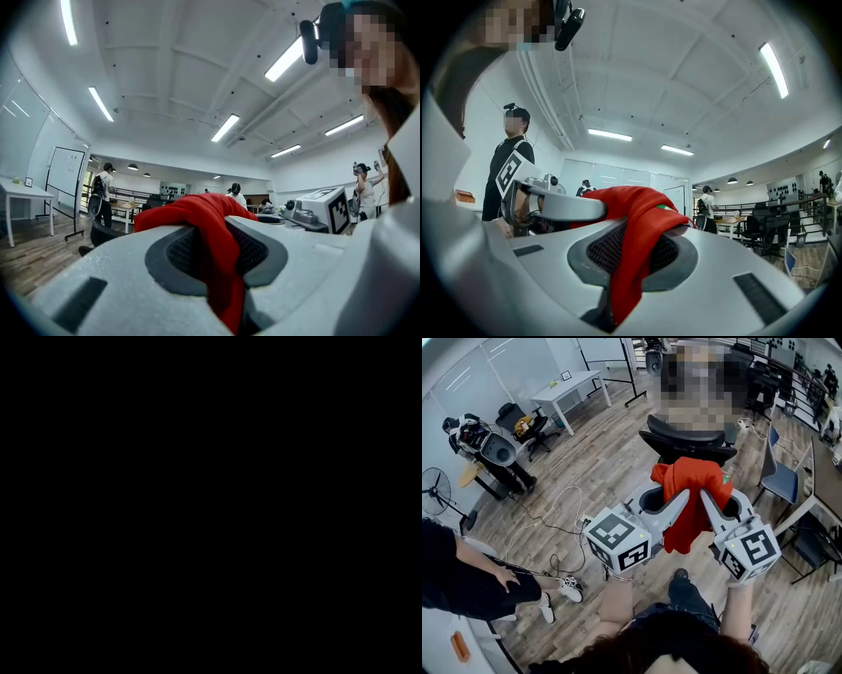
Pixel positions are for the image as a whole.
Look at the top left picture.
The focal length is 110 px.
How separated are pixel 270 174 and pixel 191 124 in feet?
16.345

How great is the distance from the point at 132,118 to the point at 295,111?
5.783 metres

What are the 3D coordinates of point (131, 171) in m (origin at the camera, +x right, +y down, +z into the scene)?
(-5.187, 0.251, 6.129)

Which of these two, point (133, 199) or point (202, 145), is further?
point (202, 145)

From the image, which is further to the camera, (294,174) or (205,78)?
(294,174)

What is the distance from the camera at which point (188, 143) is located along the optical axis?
4314 mm

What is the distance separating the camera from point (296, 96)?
1.832m

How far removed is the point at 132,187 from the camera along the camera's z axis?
20.116 ft

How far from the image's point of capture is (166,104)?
9.665ft

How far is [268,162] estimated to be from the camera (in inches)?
226.89

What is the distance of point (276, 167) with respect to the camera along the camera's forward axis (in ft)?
17.747

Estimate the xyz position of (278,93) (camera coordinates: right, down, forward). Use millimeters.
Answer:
(1782, -1945, 2105)

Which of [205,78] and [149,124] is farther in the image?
[149,124]

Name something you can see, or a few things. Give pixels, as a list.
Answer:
- red cloth (218,250)

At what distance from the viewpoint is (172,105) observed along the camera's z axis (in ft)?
10.120

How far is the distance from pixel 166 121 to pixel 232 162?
133.30 inches

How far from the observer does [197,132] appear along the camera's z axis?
450.4 centimetres

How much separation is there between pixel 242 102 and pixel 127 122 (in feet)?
14.606
